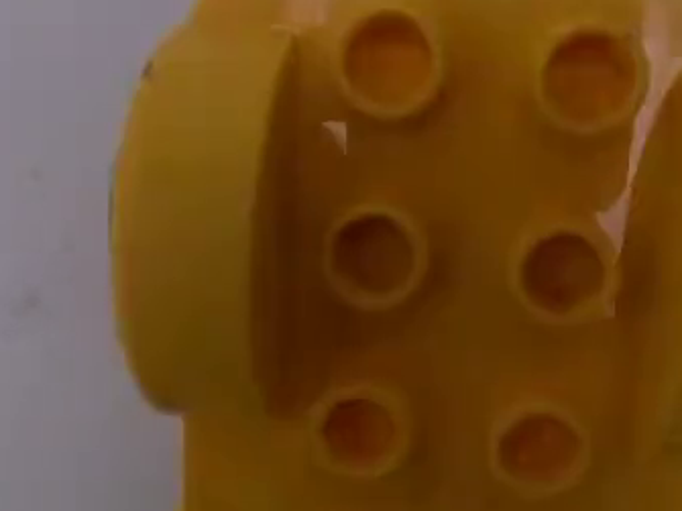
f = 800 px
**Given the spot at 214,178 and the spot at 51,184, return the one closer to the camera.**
That's the spot at 214,178.

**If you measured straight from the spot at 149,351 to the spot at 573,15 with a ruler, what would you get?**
It comes to 4.6 cm.

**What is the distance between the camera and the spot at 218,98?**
6.5 cm, roughly.

